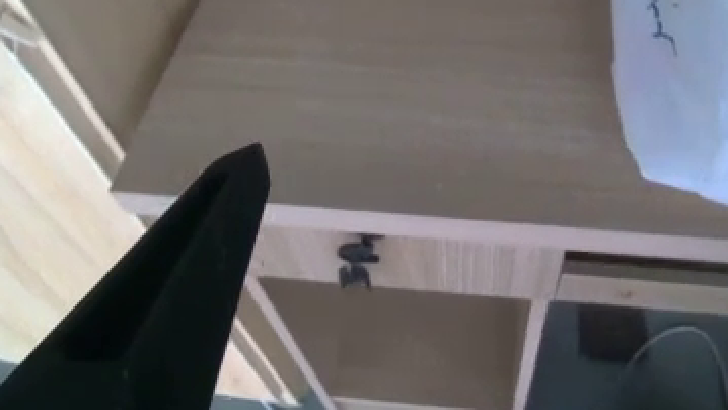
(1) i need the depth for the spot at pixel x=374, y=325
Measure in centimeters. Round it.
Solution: 100 centimeters
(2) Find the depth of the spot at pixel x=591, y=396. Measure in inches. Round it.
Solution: 40 inches
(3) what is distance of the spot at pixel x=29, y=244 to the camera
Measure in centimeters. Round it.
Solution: 68 centimeters
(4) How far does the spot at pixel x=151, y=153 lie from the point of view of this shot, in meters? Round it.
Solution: 0.49 meters
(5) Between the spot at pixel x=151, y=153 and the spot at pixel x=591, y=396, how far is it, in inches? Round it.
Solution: 31 inches
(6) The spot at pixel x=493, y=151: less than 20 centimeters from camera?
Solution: no
